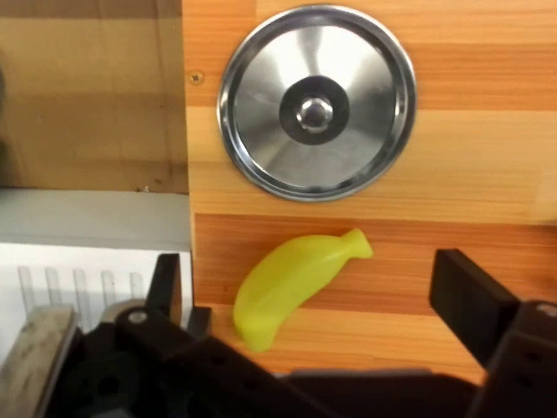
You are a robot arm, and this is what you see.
* **range to pixel (134, 317) (cm):** 10.8
* **pixel (554, 33) to pixel (134, 209) straight line (cm):** 26.0
* **which nearer pixel (311, 144) vs pixel (134, 209):** pixel (311, 144)
* **pixel (438, 320) z-depth (cm):** 28.9
* **pixel (217, 199) depth value (cm):** 26.3
* **pixel (484, 178) camera depth (cm):** 25.7
